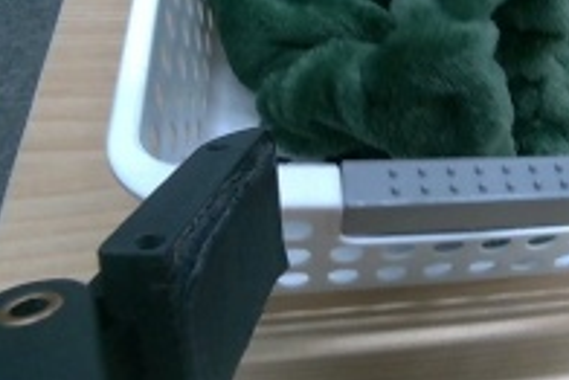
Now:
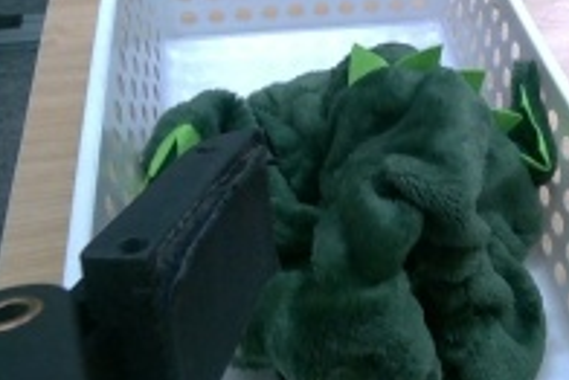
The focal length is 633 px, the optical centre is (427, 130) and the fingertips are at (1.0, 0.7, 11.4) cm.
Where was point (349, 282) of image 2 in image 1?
[437, 16]
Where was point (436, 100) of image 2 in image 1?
out of view
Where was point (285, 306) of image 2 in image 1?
[357, 65]
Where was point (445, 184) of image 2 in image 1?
out of view
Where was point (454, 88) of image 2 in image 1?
out of view
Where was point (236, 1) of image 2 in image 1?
out of view
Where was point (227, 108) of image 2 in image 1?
out of view
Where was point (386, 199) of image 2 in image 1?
out of view
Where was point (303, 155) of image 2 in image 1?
out of view
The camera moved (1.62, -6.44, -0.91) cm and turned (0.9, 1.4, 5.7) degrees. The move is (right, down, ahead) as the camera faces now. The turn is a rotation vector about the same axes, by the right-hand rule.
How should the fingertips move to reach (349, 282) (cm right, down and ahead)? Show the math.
In image 1: (437, 16)
Lens distortion: small
With the camera's turn undone = (437, 16) rotated by (-0.9, -1.4, -5.7) degrees = (411, 27)
Disparity in y = 27 - 282 = -255 px
Pixels from centre = 27 - 130 = -103 px
Depth = (focal length · move down - pixels from centre · move ahead) / disparity = (633 · (-6.44) - (-103) · (-0.91)) / (-255) = (-4076.52 - 93.73) / (-255) = -4170.25 / (-255) = 16.4 cm
Right of the camera = (x - centre x) · depth / focal length = (349 - 427) · 16.4 / 633 = -2.0 cm
Down from the camera = (y - centre y) · depth / focal length = (282 - 130) · 16.4 / 633 = 3.9 cm
Offset = (right, down, depth) - fingertips = (-2.0, 3.9, 16.4) - (1.0, 0.7, 11.4) = (-3.0, 3.2, 5.0) cm
Between the fingers? no
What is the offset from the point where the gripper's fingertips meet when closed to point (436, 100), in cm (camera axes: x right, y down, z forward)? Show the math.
In image 1: out of view, so can't triangulate
Estimated depth ≈ 20.0 cm
Right of the camera = (x - centre x) · depth / focal length = (436 - 427) · 20.0 / 633 = 0.3 cm
Down from the camera = (y - centre y) · depth / focal length = (100 - 130) · 20.0 / 633 = -0.9 cm
Offset = (right, down, depth) - fingertips = (0.3, -0.9, 20.0) - (1.0, 0.7, 11.4) = (-0.7, -1.6, 8.6) cm
Between the fingers? no
